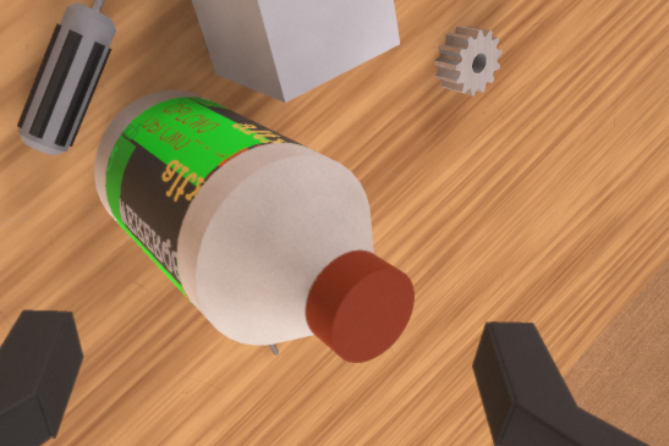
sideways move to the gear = 0.10 m to the right.
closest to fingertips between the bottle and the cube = The bottle.
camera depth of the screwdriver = 0.23 m.
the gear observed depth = 0.34 m.
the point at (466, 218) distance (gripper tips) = 0.31 m.
